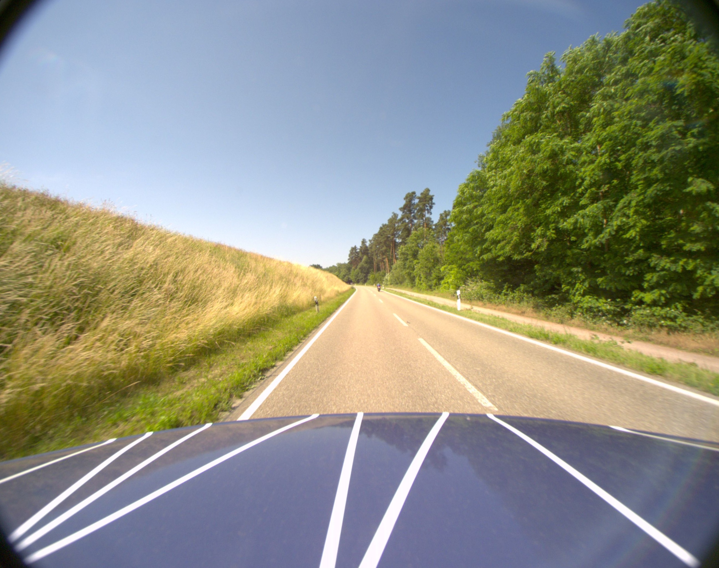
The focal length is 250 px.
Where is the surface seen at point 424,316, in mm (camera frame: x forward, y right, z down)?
(12544, 3155, 1450)

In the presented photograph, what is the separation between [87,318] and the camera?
16.2ft

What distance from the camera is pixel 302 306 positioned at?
1490 centimetres

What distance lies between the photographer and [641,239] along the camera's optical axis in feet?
30.5

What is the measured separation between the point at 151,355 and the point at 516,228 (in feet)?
46.0

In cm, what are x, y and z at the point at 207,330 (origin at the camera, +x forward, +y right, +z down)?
(576, -351, 99)

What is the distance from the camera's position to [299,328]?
9.02 metres

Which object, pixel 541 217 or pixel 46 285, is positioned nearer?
pixel 46 285

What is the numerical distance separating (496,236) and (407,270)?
3916 centimetres

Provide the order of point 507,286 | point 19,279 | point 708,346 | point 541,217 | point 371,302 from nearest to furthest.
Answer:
1. point 19,279
2. point 708,346
3. point 541,217
4. point 507,286
5. point 371,302

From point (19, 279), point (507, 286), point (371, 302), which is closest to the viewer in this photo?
point (19, 279)

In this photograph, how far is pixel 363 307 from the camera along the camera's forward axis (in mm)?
17550

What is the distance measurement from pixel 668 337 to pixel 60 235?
18470 millimetres

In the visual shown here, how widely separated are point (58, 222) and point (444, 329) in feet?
37.3

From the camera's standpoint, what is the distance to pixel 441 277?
39.7 meters

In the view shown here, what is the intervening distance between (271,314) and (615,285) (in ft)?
45.1

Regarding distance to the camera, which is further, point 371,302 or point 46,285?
point 371,302

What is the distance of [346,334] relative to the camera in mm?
8472

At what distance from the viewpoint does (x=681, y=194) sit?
7132mm

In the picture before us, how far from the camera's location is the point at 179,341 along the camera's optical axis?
5499mm

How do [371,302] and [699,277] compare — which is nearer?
[699,277]

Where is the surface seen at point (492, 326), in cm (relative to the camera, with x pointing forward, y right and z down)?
(905, 471, 141)

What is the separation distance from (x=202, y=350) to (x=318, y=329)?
14.6ft
